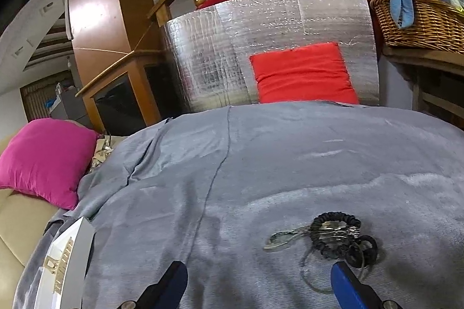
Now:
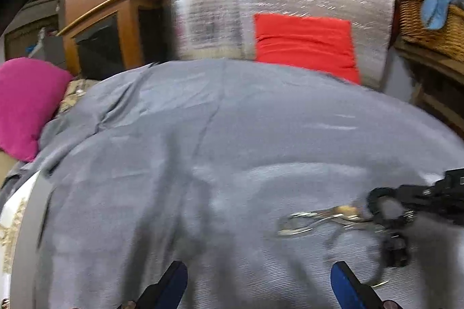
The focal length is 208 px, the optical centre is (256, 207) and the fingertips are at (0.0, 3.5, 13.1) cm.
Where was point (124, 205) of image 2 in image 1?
[154, 240]
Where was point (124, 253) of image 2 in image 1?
[153, 274]
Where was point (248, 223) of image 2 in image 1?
[246, 244]
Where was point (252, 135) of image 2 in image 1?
[253, 175]
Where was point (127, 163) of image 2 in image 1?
[156, 208]
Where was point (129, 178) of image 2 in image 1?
[158, 220]
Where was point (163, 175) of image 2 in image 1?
[182, 214]
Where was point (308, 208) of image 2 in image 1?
[291, 227]
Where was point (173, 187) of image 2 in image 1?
[190, 223]
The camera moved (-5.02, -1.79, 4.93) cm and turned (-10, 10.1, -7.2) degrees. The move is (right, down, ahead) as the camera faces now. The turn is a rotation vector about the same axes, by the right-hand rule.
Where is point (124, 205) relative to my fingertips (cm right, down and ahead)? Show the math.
In image 1: (154, 240)
Lens distortion: too large to triangulate
Depth by eye ≈ 19.6 cm
Right of the camera ≈ -14.5 cm
Down from the camera ≈ -0.3 cm
From the fingertips = (right, down, depth) - fingertips = (-14.5, -0.3, 19.6) - (0.0, 3.5, 13.1) = (-14.5, -3.8, 6.5) cm
If I closed now, would that point be between the fingertips? no
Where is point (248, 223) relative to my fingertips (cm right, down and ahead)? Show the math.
In image 1: (246, 244)
Lens distortion: small
With the camera's turn undone = (246, 244) rotated by (10, -10.1, 7.2) degrees = (207, 204)
Shift in x = 207 - 248 = -41 px
Pixels from centre = 207 - 256 = -49 px
Depth = (focal length × move right - pixels from centre × move ahead) / shift = (208 × (-5.02) - (-49) × 4.93) / (-41) = (-1044.16 - (-241.57)) / (-41) = -802.59 / (-41) = 19.6 cm
Right of the camera = (x - centre x) × depth / focal length = (248 - 256) × 19.6 / 208 = -0.8 cm
Down from the camera = (y - centre y) × depth / focal length = (223 - 207) × 19.6 / 208 = 1.5 cm
From the fingertips = (right, down, depth) - fingertips = (-0.8, 1.5, 19.6) - (0.0, 3.5, 13.1) = (-0.8, -2.0, 6.5) cm
If I closed now, would that point be between the fingertips? no
